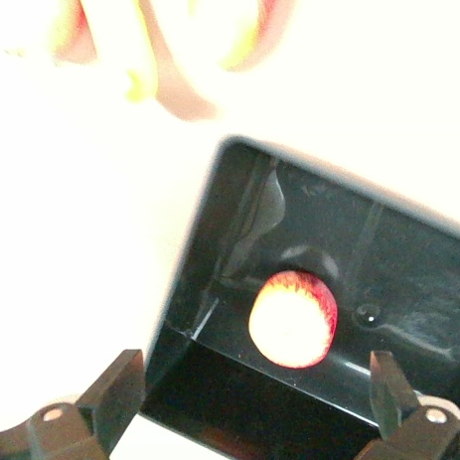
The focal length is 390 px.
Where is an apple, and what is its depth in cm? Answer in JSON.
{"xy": [294, 311], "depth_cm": 29.8}
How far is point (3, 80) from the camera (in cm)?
35.5
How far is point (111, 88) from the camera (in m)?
0.339
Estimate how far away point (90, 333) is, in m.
0.421
